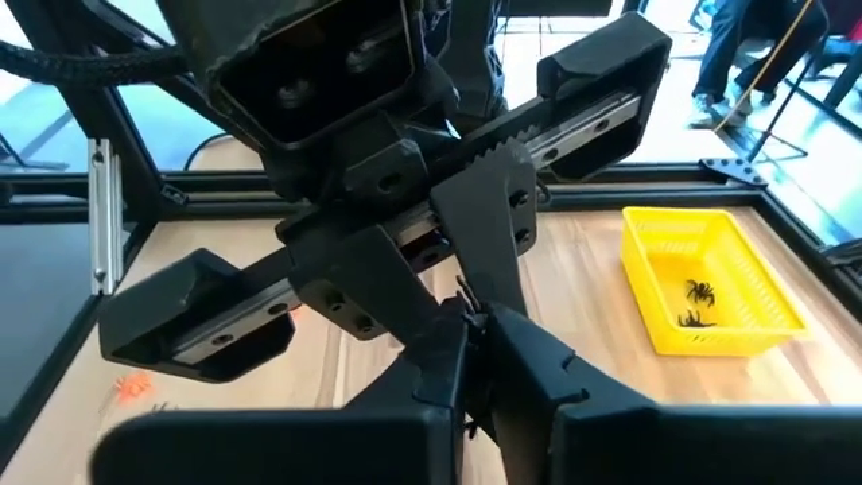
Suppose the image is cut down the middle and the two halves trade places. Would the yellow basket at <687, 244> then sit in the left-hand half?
Yes
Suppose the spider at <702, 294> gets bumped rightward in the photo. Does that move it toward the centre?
No
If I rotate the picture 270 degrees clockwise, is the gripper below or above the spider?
Below
